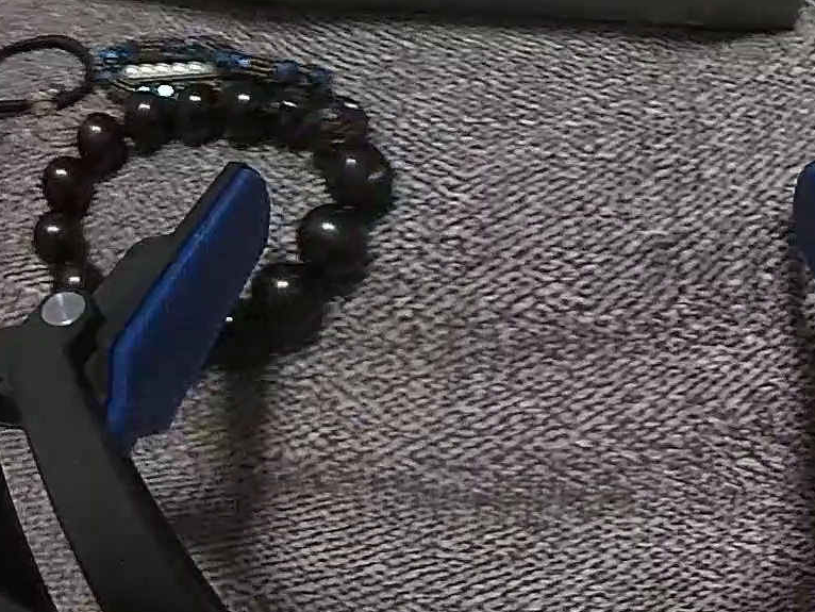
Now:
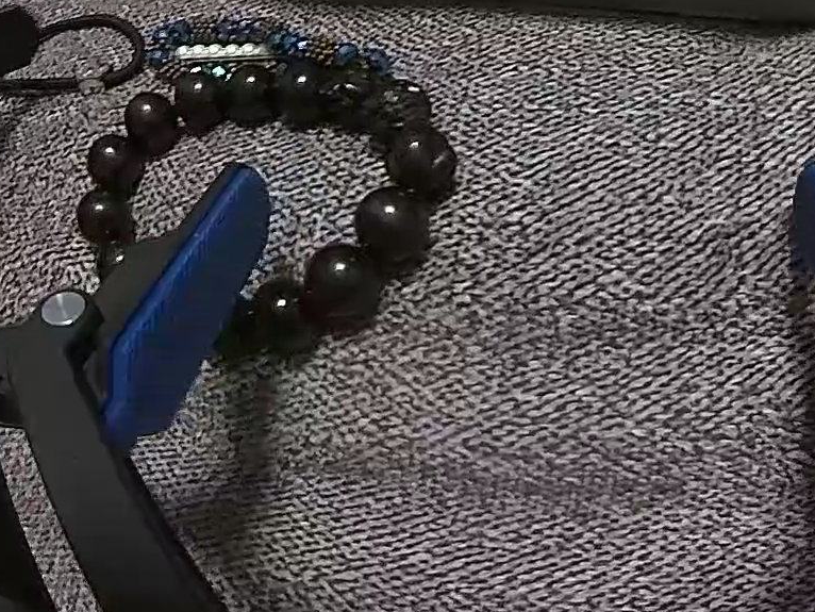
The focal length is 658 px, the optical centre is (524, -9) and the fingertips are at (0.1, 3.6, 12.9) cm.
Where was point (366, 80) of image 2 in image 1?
[305, 97]
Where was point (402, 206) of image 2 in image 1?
[341, 222]
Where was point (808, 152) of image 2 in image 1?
[748, 160]
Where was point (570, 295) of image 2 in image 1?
[510, 308]
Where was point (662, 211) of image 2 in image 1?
[599, 222]
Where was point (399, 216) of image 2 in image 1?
[339, 233]
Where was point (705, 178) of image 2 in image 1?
[643, 188]
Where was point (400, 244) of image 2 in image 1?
[341, 260]
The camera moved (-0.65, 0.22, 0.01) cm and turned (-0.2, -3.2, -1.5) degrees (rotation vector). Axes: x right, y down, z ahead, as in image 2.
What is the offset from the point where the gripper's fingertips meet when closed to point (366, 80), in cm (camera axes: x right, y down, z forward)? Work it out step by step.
Match in image 1: (305, 97)
Lens distortion: too large to triangulate
Estimated depth ≈ 14.7 cm
Right of the camera = (x − centre x) × depth / focal length = (366 − 524) × 14.7 / 658 = -3.5 cm
Down from the camera = (y − centre y) × depth / focal length = (80 − (-9)) × 14.7 / 658 = 2.0 cm
Offset = (right, down, depth) − fingertips = (-3.5, 2.0, 14.7) − (0.1, 3.6, 12.9) = (-3.6, -1.6, 1.8) cm
Between the fingers? no
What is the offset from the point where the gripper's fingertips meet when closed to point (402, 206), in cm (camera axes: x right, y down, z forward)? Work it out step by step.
Match in image 1: (341, 222)
Lens distortion: too large to triangulate
Estimated depth ≈ 11.8 cm
Right of the camera ≈ -2.3 cm
Down from the camera ≈ 4.1 cm
Offset = (right, down, depth) − fingertips = (-2.3, 4.1, 11.8) − (0.1, 3.6, 12.9) = (-2.4, 0.5, -1.1) cm
Between the fingers? maybe
